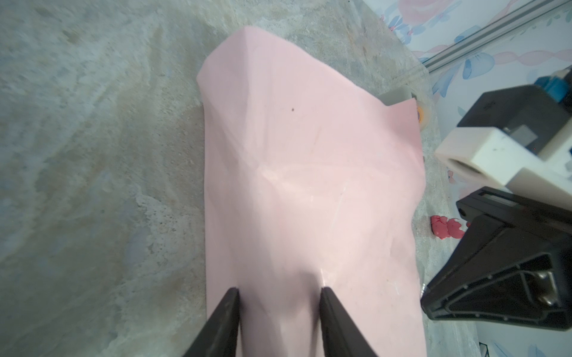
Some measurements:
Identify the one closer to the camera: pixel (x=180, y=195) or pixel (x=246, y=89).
pixel (x=246, y=89)
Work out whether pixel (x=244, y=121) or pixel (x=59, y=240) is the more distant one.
pixel (x=59, y=240)
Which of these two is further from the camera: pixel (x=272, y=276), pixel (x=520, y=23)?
pixel (x=520, y=23)
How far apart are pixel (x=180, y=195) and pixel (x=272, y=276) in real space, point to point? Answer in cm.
approximately 9.0 centimetres
